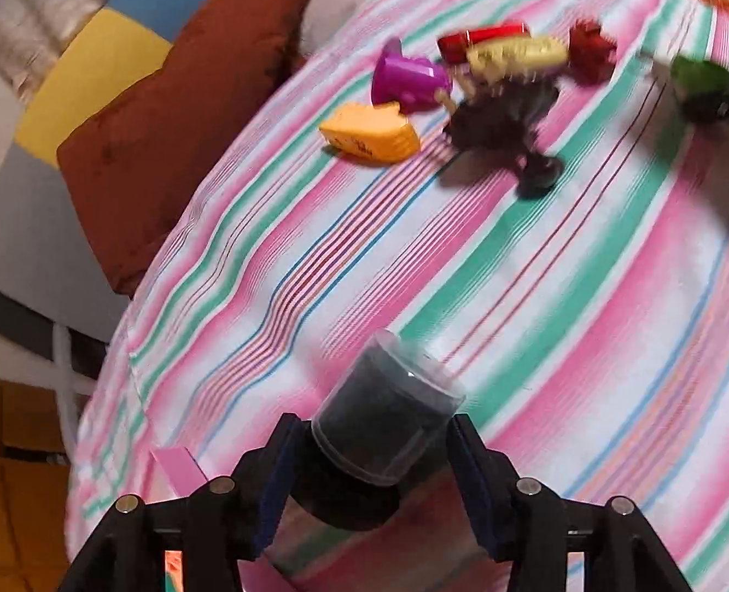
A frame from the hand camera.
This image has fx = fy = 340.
Estimate how far from the lens the striped bed cover located at (573, 304) is. Tell me briefly.
The striped bed cover located at (573, 304) has a depth from the camera of 0.122 m.
How far does the camera sit from the small dark canister located at (382, 419)? Tell me briefly.
The distance between the lens and the small dark canister located at (382, 419) is 0.102 m.
the depth at point (345, 94)? Tell me briefly.
From the lens, point (345, 94) is about 0.243 m away.
Judging by depth only, is point (605, 462) nearer to the viewer than point (482, 524)? (Y/N)
N
Of point (375, 320) and point (89, 299), which lies nearer to the camera? Tell me briefly.
Point (375, 320) and point (89, 299) differ in depth, and the closer of them is point (375, 320).
Tell me the distance from the viewpoint to point (192, 100). Tell me briefly.
Point (192, 100) appears at a camera distance of 0.320 m.
Find the distance between point (238, 285) and the camera. Tell me briefly.
Looking through the camera, point (238, 285) is about 0.223 m away.
